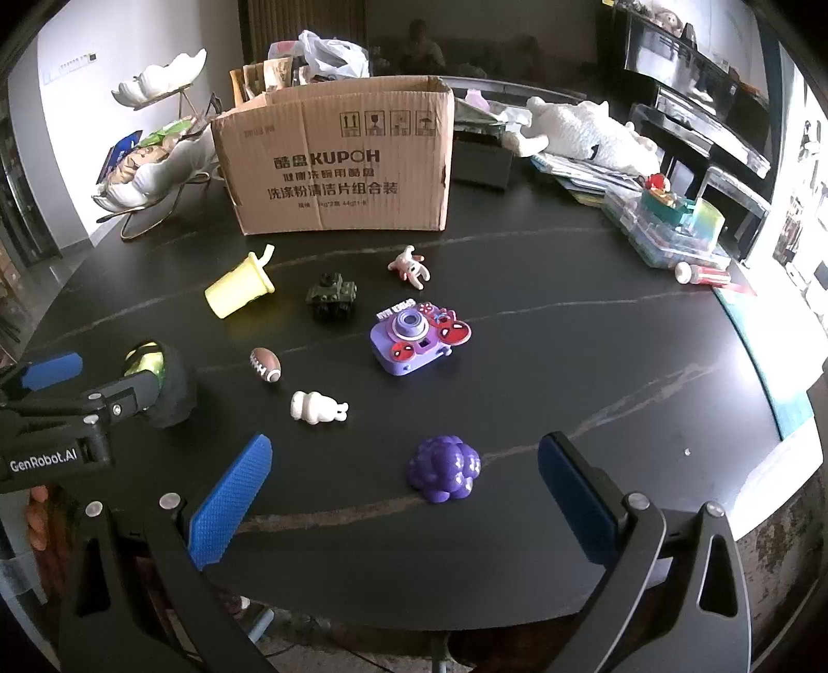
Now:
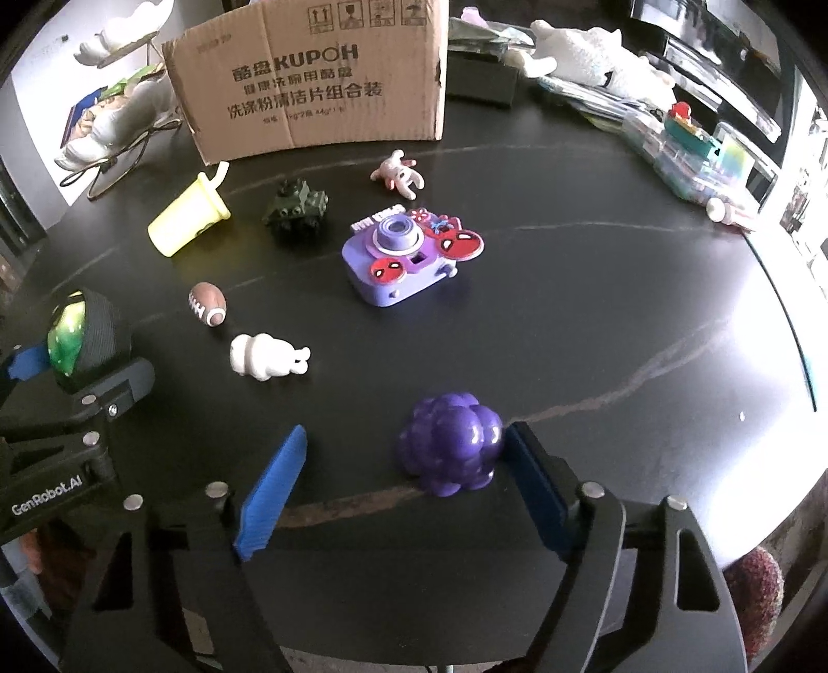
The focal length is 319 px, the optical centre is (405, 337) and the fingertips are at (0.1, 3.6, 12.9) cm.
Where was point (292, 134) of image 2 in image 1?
[322, 219]
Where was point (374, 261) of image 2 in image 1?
[393, 344]
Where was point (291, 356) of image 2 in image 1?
[334, 408]
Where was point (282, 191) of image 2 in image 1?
[323, 282]
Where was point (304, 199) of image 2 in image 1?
[339, 288]
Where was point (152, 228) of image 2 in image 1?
[209, 293]
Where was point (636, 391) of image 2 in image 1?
[580, 436]
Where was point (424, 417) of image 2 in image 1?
[425, 450]
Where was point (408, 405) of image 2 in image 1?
[414, 442]
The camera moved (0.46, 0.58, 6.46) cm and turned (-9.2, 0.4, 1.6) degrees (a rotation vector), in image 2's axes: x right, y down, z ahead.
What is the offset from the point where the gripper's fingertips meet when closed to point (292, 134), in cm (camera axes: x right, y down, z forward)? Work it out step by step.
Match in image 1: (322, 219)
Lens distortion: too large to triangulate
Depth ≈ 22.4 cm
Right of the camera ≈ -9.9 cm
Down from the camera ≈ -17.7 cm
From the fingertips = (right, down, depth) − fingertips = (-9.9, -17.7, 22.4) − (0.1, 3.6, 12.9) = (-10.0, -21.3, 9.5) cm
Would the fingertips close on that exact spot? no
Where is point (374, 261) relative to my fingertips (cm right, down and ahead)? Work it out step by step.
Match in image 1: (393, 344)
Lens distortion: small
With the camera's turn undone = (393, 344) rotated by (9.2, -0.4, -1.6) degrees = (390, 293)
Shift in y = 293 − 261 = 32 px
Pixels from centre = 293 − 337 = -44 px
Depth = (focal length × move down − pixels from centre × move ahead) ÷ shift = (319 × 0.58 − (-44) × 6.46) ÷ 32 = (185.02 − (-284.24)) ÷ 32 = 469.26 ÷ 32 = 14.7 cm
Right of the camera = (x − centre x) × depth ÷ focal length = (374 − 405) × 14.7 ÷ 319 = -1.4 cm
Down from the camera = (y − centre y) × depth ÷ focal length = (261 − 337) × 14.7 ÷ 319 = -3.5 cm
From the fingertips = (right, down, depth) − fingertips = (-1.4, -3.5, 14.7) − (0.1, 3.6, 12.9) = (-1.5, -7.1, 1.8) cm
Would the fingertips close on that exact spot? no
